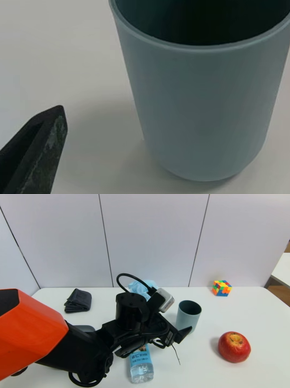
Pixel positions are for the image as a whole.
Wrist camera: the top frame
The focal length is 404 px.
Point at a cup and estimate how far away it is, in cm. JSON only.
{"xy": [208, 62], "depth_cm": 13.0}
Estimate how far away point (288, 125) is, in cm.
23.3
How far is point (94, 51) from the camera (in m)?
0.276
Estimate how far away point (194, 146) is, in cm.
17.5
